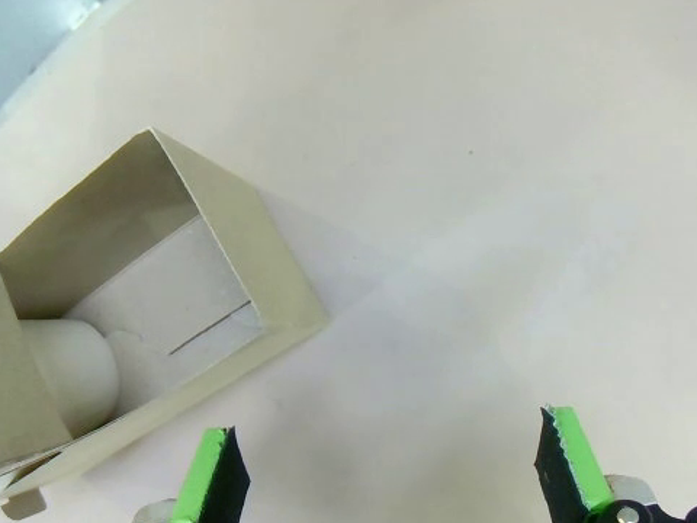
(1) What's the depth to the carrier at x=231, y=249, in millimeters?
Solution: about 170 millimeters
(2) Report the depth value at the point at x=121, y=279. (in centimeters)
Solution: about 27.2 centimeters
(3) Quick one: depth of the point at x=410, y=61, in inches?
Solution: about 10.1 inches
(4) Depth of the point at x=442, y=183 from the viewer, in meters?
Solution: about 0.246 meters
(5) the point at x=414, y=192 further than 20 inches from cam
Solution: no
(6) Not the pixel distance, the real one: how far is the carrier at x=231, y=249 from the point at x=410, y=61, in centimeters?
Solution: about 14.9 centimeters
